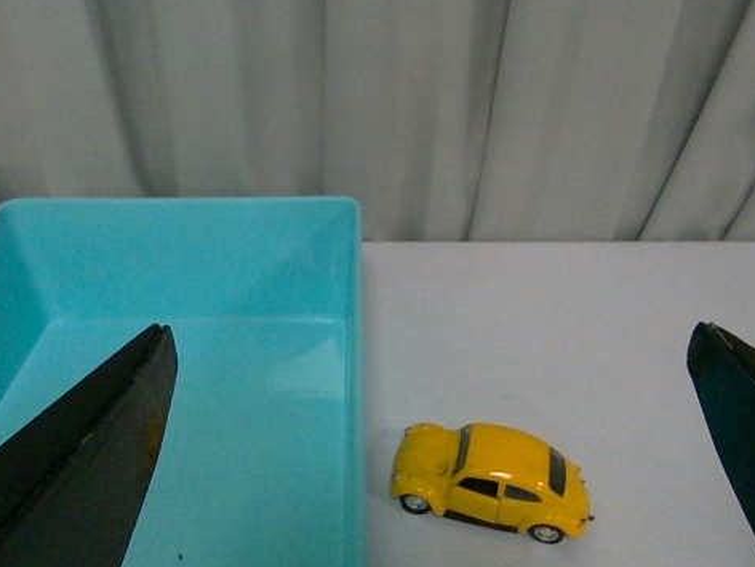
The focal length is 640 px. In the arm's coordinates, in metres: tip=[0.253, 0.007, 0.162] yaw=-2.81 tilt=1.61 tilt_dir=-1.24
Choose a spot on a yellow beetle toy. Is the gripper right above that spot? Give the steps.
Yellow beetle toy: pixel (495, 479)
Where the gripper would land: below the picture
Gap right in the picture ≈ 0.062 m
Gap up in the picture ≈ 0.141 m
Picture right, in the arm's axes = (cos(yaw), sin(yaw)) = (cos(-2.81), sin(-2.81)) = (-0.946, -0.326)
Picture up, in the arm's axes = (-sin(yaw), cos(yaw)) = (0.326, -0.946)
Move = gap right * picture right + gap up * picture up = 0.062 * (-0.946, -0.326) + 0.141 * (0.326, -0.946) = (-0.013, -0.154) m
Goal = tip + move = (0.253, 0.007) + (-0.013, -0.154) = (0.240, -0.147) m
Distance to move = sqrt((-0.013)^2 + (-0.154)^2) = 0.155 m
Lined up (within 0.02 m)? 0.155 >= 0.02, so no
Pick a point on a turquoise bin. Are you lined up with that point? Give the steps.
Turquoise bin: pixel (355, 330)
Where the gripper would land: below the picture
Gap right in the picture ≈ -0.011 m
Gap up in the picture ≈ 0.175 m
Picture right, in the arm's axes = (cos(yaw), sin(yaw)) = (cos(-2.81), sin(-2.81)) = (-0.946, -0.326)
Picture up, in the arm's axes = (-sin(yaw), cos(yaw)) = (0.326, -0.946)
Move = gap right * picture right + gap up * picture up = -0.011 * (-0.946, -0.326) + 0.175 * (0.326, -0.946) = (0.067, -0.162) m
Goal = tip + move = (0.253, 0.007) + (0.067, -0.162) = (0.320, -0.155) m
Distance to move = sqrt(0.067^2 + (-0.162)^2) = 0.175 m
Lined up (within 0.02 m)? 0.175 >= 0.02, so no
